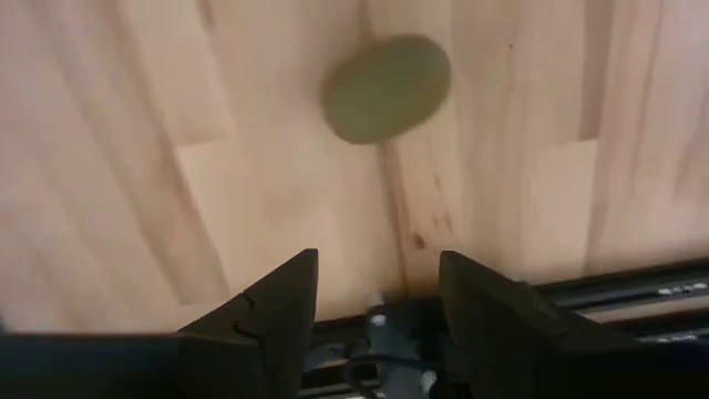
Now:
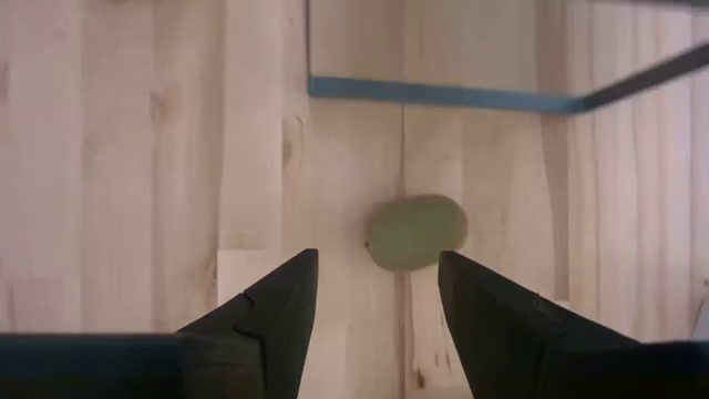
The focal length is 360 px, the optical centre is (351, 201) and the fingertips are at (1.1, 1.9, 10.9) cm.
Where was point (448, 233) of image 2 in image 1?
[427, 87]
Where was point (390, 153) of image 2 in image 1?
out of view
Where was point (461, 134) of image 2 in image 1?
out of view
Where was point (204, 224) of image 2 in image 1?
[144, 117]
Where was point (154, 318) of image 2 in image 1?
[139, 221]
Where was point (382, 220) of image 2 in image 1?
[343, 83]
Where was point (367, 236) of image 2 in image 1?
[327, 108]
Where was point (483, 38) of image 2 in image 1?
out of view
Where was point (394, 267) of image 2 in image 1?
[369, 139]
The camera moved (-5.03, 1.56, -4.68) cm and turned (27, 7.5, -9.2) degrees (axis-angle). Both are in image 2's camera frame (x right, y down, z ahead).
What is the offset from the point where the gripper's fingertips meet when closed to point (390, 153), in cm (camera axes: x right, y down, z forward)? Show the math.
Match in image 1: out of view, so can't triangulate
Depth ≈ 27.1 cm
Right of the camera = (x - centre x) * depth / focal length = (390 - 351) * 27.1 / 360 = 2.9 cm
Down from the camera = (y - centre y) * depth / focal length = (153 - 201) * 27.1 / 360 = -3.6 cm
Offset = (right, down, depth) - fingertips = (2.9, -3.6, 27.1) - (1.1, 1.9, 10.9) = (1.8, -5.5, 16.2) cm
Would the fingertips close on that exact spot? no
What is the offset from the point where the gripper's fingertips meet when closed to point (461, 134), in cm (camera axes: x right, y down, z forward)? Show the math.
Match in image 1: out of view, so can't triangulate
Depth ≈ 27.9 cm
Right of the camera = (x - centre x) * depth / focal length = (461 - 351) * 27.9 / 360 = 8.5 cm
Down from the camera = (y - centre y) * depth / focal length = (134 - 201) * 27.9 / 360 = -5.2 cm
Offset = (right, down, depth) - fingertips = (8.5, -5.2, 27.9) - (1.1, 1.9, 10.9) = (7.4, -7.1, 17.0) cm
Would the fingertips close on that exact spot? no
